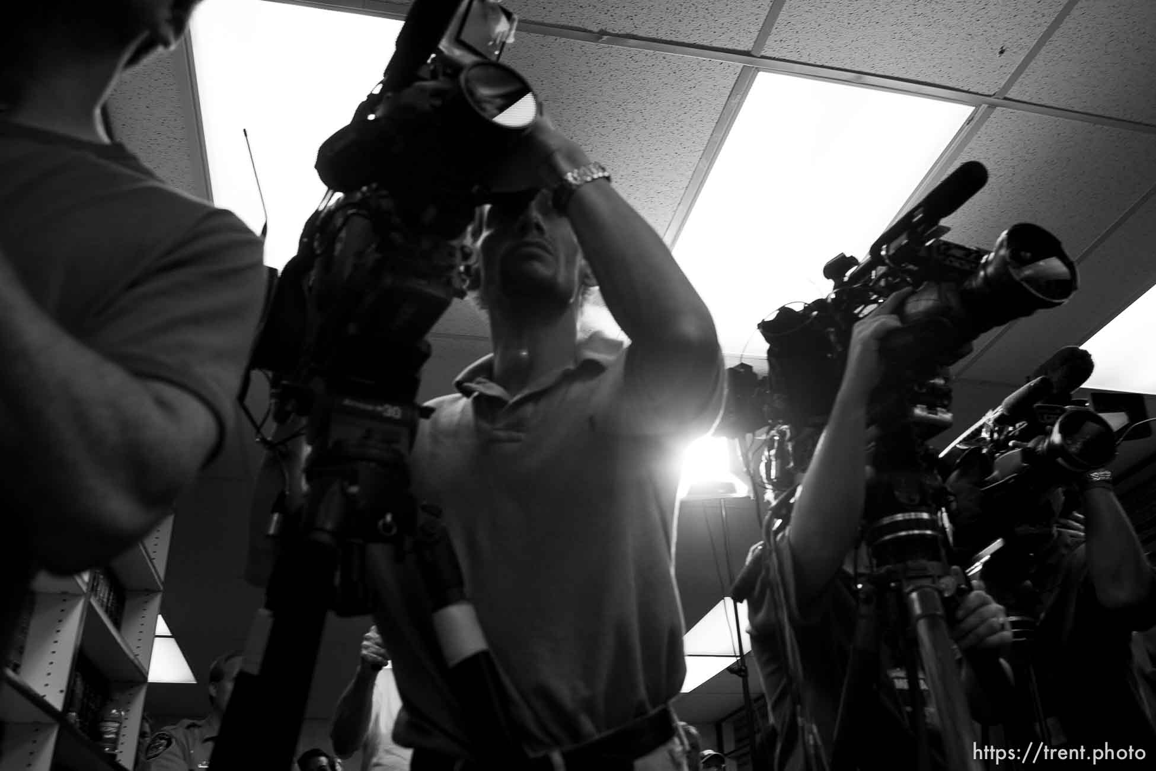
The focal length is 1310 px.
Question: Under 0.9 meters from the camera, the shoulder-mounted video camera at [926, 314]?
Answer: no

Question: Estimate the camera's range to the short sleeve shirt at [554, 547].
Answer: approx. 1.54 meters

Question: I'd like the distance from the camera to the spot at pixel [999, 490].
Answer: approx. 2.41 meters

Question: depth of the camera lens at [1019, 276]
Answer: approx. 1.94 meters

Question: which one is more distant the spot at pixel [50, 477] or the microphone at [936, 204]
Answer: the microphone at [936, 204]

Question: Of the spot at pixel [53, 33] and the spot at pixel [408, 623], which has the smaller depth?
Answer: the spot at pixel [53, 33]

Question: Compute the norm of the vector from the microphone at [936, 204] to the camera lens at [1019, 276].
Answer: approx. 0.17 meters

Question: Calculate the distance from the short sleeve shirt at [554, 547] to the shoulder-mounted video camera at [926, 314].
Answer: approx. 0.78 meters

